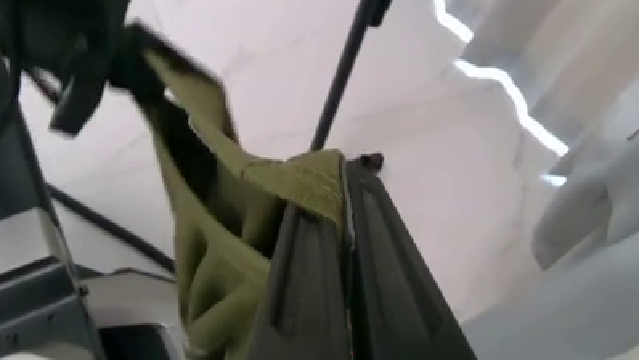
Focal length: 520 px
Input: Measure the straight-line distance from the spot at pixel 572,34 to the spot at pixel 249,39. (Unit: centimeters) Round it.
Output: roughly 79 cm
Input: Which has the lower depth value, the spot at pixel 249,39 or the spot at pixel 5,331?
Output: The spot at pixel 5,331 is closer to the camera.
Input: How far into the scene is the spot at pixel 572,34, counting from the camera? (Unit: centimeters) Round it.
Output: Roughly 127 cm from the viewpoint.
